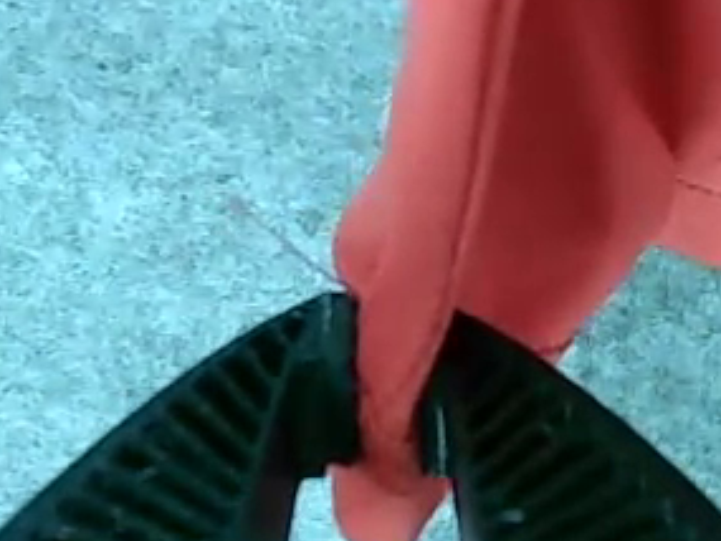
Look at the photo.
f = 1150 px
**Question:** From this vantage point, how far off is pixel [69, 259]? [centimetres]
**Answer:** 19.5 cm

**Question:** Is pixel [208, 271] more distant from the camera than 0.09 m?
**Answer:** Yes

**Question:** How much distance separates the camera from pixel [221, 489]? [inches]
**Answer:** 4.0 in

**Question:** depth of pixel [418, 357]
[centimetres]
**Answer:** 12.4 cm

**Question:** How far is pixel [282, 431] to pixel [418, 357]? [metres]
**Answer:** 0.018 m

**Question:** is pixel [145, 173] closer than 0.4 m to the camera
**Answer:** Yes

